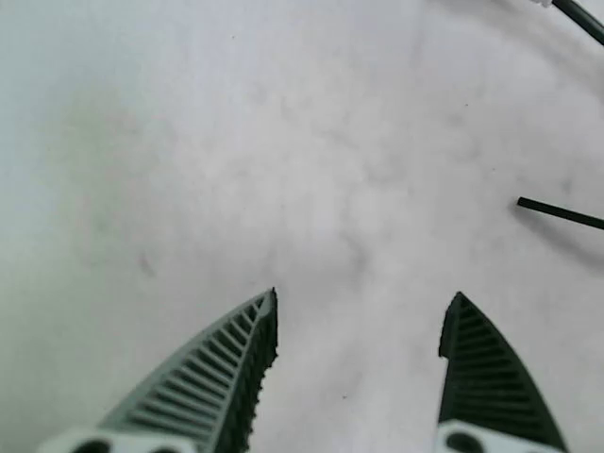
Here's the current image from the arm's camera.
Estimate depth: the spot at [102, 43].
Answer:
16.2 centimeters
Is the spot at [537, 328] farther from the camera than the spot at [511, 387], or is it the other way around?
Answer:
the spot at [537, 328]
40 centimeters: is the spot at [299, 56] farther than that from the camera? Return a boolean.
Answer:
false
Estimate how far the spot at [494, 227] lies from the spot at [102, 43] in the physical scene.
Answer:
15.6 centimeters
